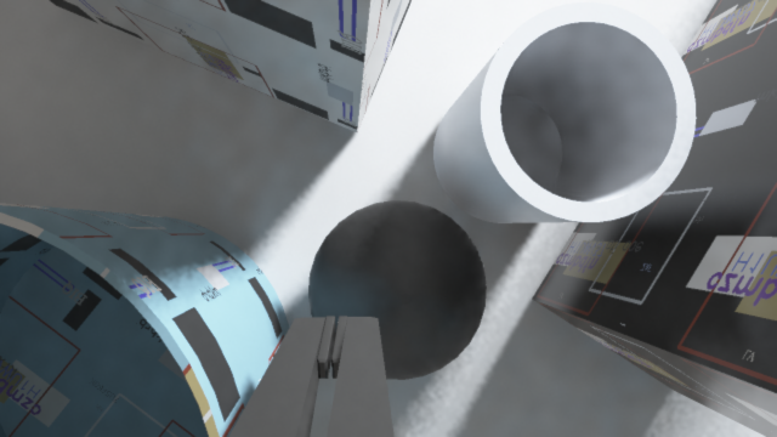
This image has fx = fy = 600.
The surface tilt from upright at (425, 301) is 81°.
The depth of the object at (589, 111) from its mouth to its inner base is 7.1 cm.
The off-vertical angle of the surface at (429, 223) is 38°.
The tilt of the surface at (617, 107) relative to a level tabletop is 90°.
